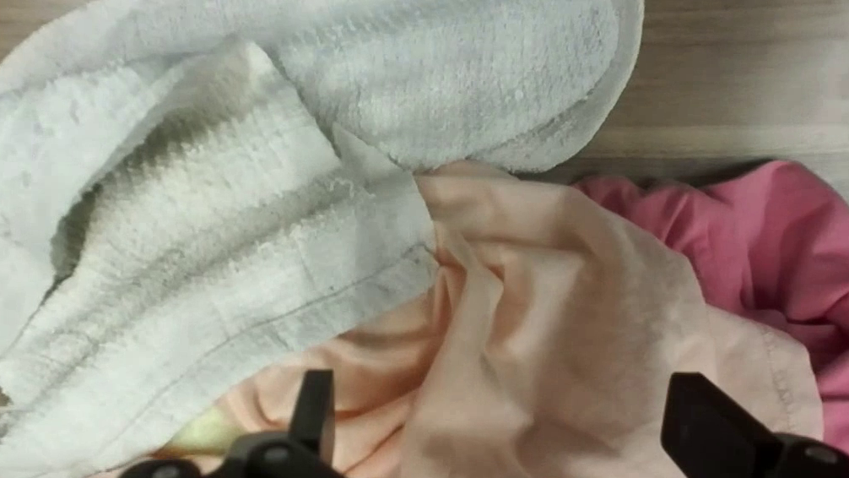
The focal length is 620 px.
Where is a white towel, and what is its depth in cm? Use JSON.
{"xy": [125, 298], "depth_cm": 20.9}
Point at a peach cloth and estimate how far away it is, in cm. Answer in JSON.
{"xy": [504, 377], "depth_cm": 20.3}
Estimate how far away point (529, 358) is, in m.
0.207
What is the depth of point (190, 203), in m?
0.189
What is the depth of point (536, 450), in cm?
19.4
